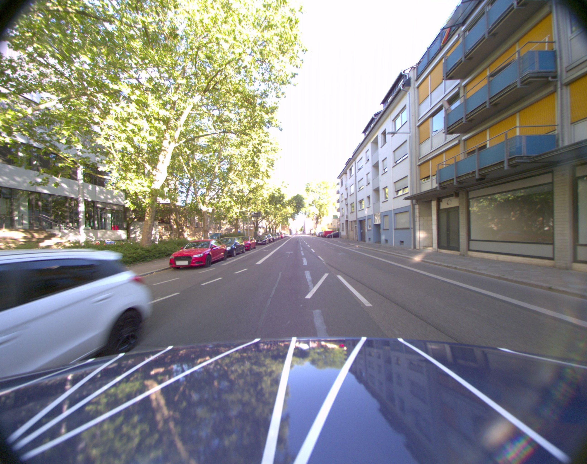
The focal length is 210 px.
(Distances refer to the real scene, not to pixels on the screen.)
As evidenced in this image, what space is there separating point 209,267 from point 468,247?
1328cm

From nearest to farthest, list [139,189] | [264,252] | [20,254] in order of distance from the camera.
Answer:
1. [20,254]
2. [139,189]
3. [264,252]

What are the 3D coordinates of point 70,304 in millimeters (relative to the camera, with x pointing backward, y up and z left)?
(-2214, -753, 2404)

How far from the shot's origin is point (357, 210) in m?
30.0

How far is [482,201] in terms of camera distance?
10.2 m

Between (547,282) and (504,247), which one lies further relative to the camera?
(504,247)

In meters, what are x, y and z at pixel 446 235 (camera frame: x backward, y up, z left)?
(-12.28, -0.10, -9.01)

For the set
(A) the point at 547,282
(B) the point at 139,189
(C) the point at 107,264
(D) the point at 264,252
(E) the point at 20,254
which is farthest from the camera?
(D) the point at 264,252

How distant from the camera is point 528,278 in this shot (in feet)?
21.5

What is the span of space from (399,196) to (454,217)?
265 inches

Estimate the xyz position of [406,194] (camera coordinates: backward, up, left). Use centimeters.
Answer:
(-1661, 324, -899)

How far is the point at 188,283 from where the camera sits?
755 cm

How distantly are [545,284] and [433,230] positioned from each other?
7592 mm

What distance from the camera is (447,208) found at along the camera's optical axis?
12.0 meters

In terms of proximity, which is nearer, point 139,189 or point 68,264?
point 68,264

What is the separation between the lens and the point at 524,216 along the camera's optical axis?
10506mm

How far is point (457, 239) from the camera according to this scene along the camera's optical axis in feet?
37.5

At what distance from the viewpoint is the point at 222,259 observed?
12.6m

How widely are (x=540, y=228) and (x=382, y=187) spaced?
12.0 m

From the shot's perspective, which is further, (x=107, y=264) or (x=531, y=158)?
(x=531, y=158)

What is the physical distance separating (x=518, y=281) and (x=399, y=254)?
7.46 m

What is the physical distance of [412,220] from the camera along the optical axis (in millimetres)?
14993

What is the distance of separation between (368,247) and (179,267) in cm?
1621
